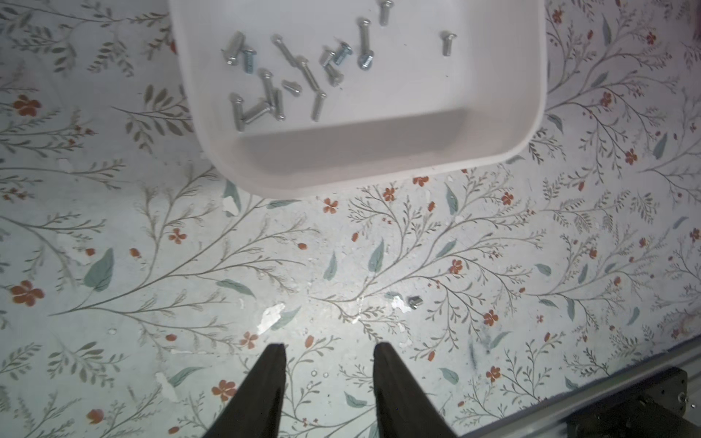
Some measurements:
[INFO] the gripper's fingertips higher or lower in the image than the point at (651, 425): higher
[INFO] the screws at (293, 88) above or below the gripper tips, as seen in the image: above
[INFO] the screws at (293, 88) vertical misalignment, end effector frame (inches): up 3.4
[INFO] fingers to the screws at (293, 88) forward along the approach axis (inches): 6.3
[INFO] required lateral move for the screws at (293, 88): left
